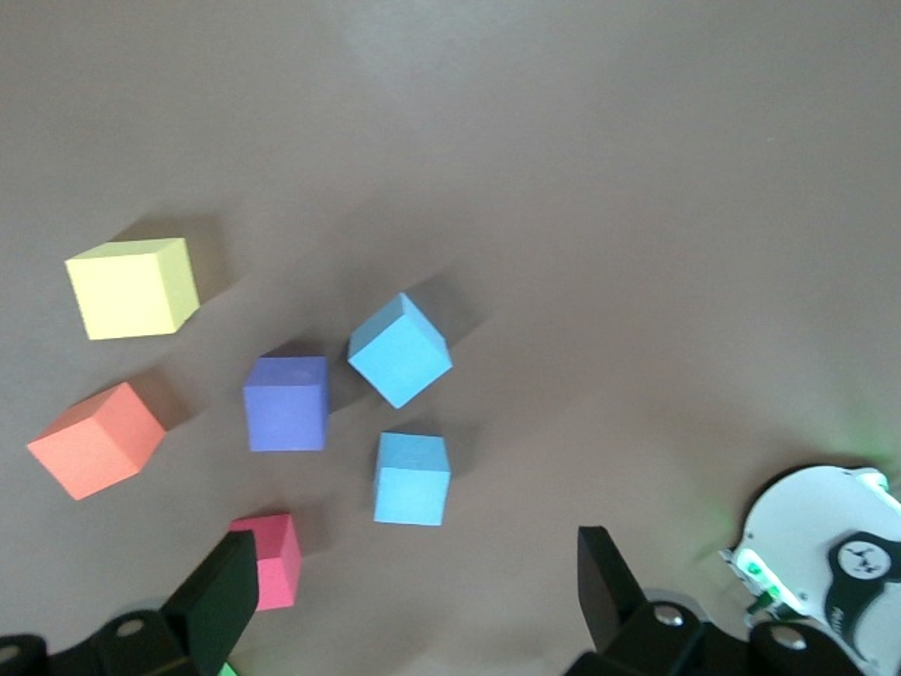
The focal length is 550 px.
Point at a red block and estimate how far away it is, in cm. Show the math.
Position in the image: (279, 556)
Edges: (259, 517), (282, 607)
Span in the image = sqrt((282 - 259)^2 + (607 - 517)^2) = 93 px
Actual span ≈ 8.6 cm
Depth = focal length * actual span / span in the image = 550 * 8.6 / 93 = 50.9 cm
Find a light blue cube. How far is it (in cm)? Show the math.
Position in the image: (414, 468)
Edges: (408, 524), (417, 435)
Span in the image = sqrt((417 - 408)^2 + (524 - 435)^2) = 89 px
Actual span ≈ 8.2 cm
Depth = focal length * actual span / span in the image = 550 * 8.2 / 89 = 50.7 cm
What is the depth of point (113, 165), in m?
0.412
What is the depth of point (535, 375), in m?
0.522
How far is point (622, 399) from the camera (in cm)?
54.4
